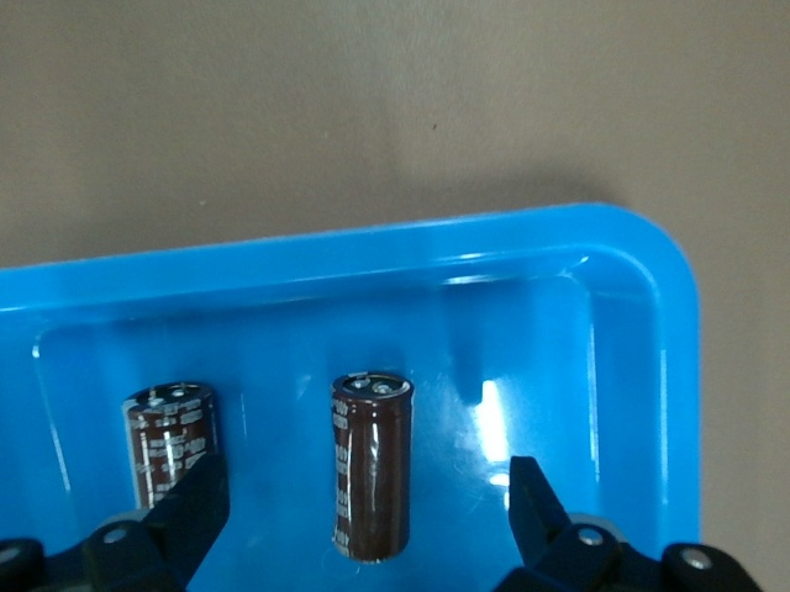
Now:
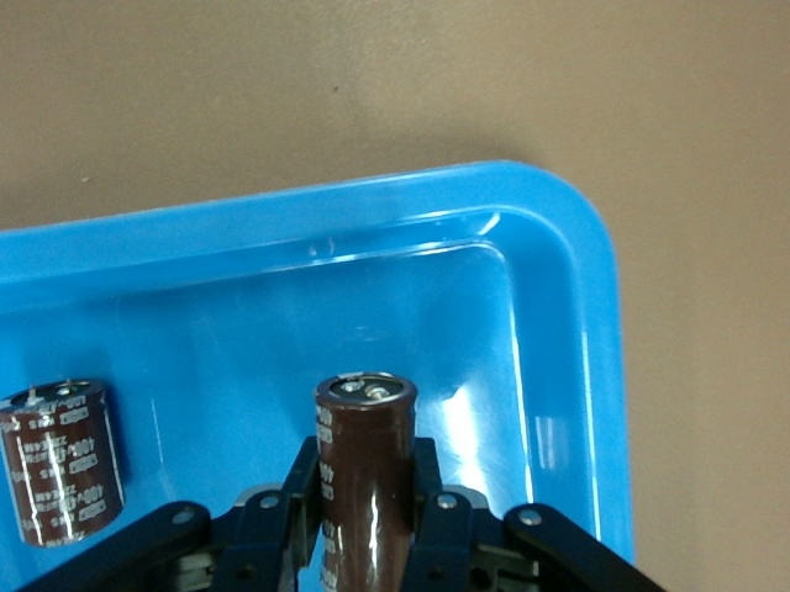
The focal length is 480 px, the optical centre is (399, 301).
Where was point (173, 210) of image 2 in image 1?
[295, 239]
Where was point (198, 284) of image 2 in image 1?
[298, 301]
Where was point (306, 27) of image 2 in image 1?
[411, 70]
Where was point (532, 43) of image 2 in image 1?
[622, 87]
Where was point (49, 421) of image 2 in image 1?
[172, 420]
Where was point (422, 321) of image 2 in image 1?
[503, 343]
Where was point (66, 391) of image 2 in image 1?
[180, 393]
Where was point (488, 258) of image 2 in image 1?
[568, 287]
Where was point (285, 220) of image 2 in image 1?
[395, 251]
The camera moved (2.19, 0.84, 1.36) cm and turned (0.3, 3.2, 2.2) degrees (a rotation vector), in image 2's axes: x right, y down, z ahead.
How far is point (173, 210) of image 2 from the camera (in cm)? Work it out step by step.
In image 1: (295, 239)
Lens distortion: small
Corrected for the turn = (295, 239) rotated by (-0.3, -3.2, -2.2) degrees = (264, 245)
Shift in x = 264 - 173 = 91 px
Pixels from centre = 264 - 399 = -135 px
Depth = (focal length × move right - pixels from centre × move ahead) / shift = (480 × 2.19 - (-135) × 1.36) / 91 = (1051.2 - (-183.6)) / 91 = 1234.8 / 91 = 13.6 cm
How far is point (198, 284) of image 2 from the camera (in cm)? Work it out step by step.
In image 1: (298, 301)
Lens distortion: small
Corrected for the turn = (298, 301) rotated by (-0.3, -3.2, -2.2) degrees = (270, 308)
Shift in x = 270 - 198 = 72 px
Pixels from centre = 270 - 399 = -129 px
Depth = (focal length × move right - pixels from centre × move ahead) / shift = (480 × 2.19 - (-129) × 1.36) / 72 = (1051.2 - (-175.44)) / 72 = 1226.64 / 72 = 17.0 cm
